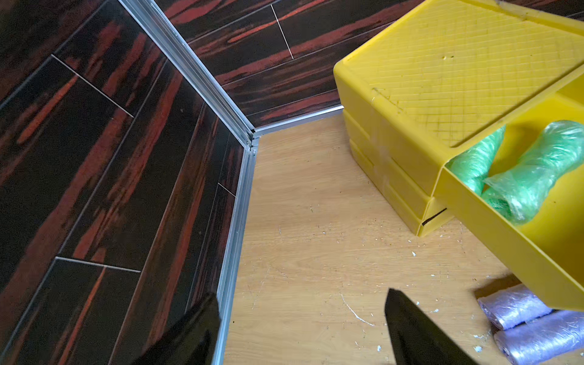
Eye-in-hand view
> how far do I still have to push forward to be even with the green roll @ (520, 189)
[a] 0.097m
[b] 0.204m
a
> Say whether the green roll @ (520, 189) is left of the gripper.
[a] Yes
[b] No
b
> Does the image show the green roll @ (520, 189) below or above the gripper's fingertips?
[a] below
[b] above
b
